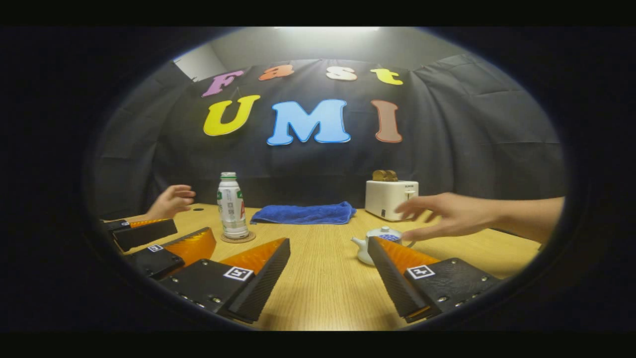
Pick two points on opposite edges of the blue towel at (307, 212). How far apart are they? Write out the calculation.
True span ≈ 35.2 cm
Edges: (256, 212), (355, 212)
Span in the image = 355 - 256 = 99 px
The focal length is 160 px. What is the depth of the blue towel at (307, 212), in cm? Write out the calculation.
Depth = focal length × true span / span in the image = 160 × 35.2 / 99 = 56.9 cm
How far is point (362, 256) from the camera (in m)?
0.239
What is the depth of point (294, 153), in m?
0.686
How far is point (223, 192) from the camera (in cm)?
31.2
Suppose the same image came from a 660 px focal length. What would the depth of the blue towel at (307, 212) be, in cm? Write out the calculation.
Depth = focal length × true span / span in the image = 660 × 35.2 / 99 = 234.7 cm
